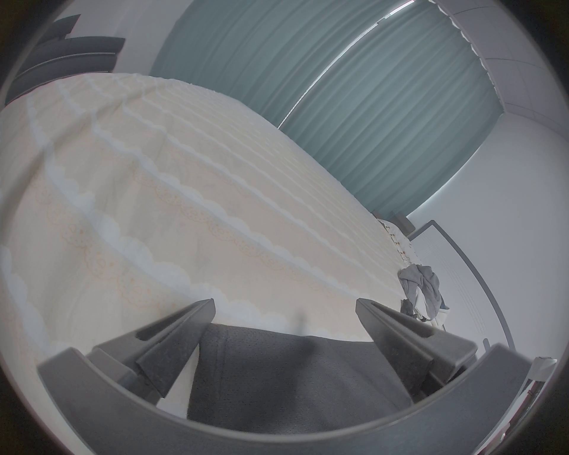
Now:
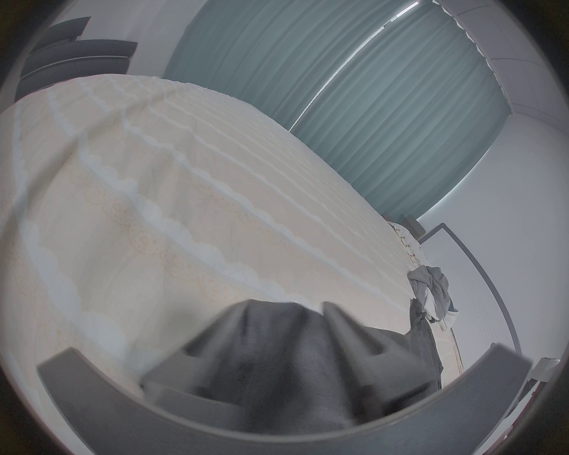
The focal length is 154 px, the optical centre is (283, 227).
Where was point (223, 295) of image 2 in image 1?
hidden
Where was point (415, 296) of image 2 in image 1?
[406, 296]
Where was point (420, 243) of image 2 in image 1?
[410, 240]
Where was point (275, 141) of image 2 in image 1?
[260, 138]
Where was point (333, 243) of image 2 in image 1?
[318, 248]
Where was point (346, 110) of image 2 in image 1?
[336, 107]
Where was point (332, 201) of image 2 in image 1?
[320, 201]
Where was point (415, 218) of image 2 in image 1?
[405, 215]
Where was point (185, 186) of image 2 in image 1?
[148, 196]
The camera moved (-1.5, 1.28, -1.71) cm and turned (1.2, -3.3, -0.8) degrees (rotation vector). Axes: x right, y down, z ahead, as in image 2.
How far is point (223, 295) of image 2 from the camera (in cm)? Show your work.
In image 1: hidden, so can't triangulate
Estimated depth: about 9.4 cm
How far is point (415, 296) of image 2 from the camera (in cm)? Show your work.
In image 1: (406, 296)
Lens distortion: too large to triangulate
Estimated depth: about 41.8 cm
